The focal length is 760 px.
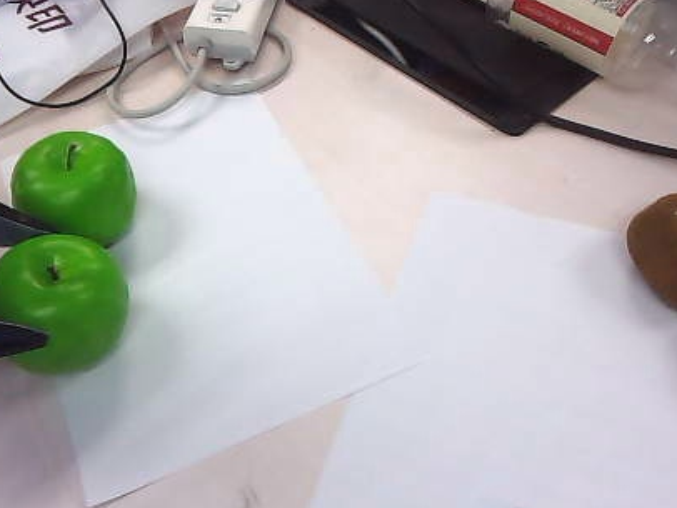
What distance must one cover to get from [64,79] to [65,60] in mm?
18

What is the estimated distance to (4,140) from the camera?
584mm

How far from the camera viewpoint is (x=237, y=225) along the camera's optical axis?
20.72 inches

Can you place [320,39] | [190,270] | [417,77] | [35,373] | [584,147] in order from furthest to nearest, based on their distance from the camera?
[320,39], [417,77], [584,147], [190,270], [35,373]

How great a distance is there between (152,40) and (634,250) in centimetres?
41.7

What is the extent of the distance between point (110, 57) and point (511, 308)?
0.378 metres

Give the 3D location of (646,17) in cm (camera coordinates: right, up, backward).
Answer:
(21.7, 16.8, -55.3)

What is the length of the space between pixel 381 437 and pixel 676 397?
0.165m

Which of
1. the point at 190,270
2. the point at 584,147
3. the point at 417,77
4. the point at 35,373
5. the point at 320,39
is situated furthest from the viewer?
the point at 320,39

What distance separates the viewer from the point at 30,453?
0.429 metres

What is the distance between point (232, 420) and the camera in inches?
17.29

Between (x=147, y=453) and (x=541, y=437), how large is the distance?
0.718 feet

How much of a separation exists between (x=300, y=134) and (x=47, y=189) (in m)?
0.200

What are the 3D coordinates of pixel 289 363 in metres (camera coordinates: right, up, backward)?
(-0.030, -0.067, -0.460)

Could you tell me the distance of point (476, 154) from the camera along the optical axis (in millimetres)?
560

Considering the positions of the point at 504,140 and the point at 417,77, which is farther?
the point at 417,77

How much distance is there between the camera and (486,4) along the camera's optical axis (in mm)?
658

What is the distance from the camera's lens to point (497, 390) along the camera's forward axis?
44.7 centimetres

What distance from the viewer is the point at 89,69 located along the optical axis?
61.2cm

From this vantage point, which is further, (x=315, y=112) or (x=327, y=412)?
(x=315, y=112)

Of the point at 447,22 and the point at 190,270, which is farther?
the point at 447,22

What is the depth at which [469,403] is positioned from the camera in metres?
0.442

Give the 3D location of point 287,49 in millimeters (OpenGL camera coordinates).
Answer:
(-43, 173, -634)
